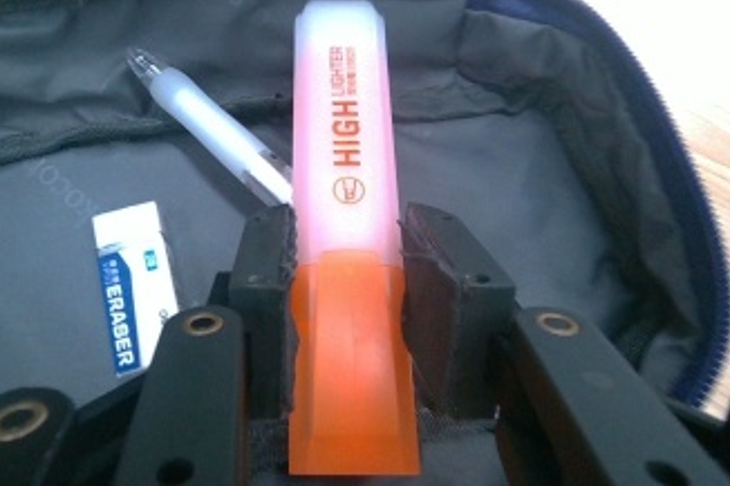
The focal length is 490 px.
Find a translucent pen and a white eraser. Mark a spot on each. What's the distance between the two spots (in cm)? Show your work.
Translucent pen: at (213, 126), depth ≈ 13.0 cm
White eraser: at (133, 285), depth ≈ 12.1 cm
Difference in the image plane ≈ 4.5 cm
Depth difference = 13.0 − 12.1 = 0.9 cm
Total distance = √(difference in the image plane² + depth difference²) = √(4.5² + 0.9²) = 4.6 cm
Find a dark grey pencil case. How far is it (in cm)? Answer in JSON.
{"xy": [1, 285], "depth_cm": 12.8}
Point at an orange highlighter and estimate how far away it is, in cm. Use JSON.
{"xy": [341, 173], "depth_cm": 9.2}
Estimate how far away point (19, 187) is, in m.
0.139
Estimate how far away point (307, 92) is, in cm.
10.3
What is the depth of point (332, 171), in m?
0.092
